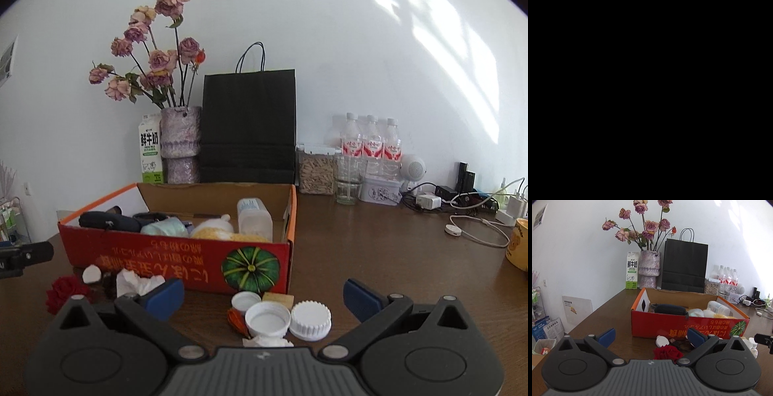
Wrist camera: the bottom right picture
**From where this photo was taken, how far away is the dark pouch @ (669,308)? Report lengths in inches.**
9.2

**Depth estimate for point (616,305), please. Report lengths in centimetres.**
43.2

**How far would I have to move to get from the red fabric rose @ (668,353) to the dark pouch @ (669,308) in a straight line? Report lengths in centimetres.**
9.3

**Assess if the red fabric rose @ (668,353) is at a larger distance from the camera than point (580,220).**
Nope

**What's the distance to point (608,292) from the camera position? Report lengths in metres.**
0.822

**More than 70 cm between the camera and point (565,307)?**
Yep

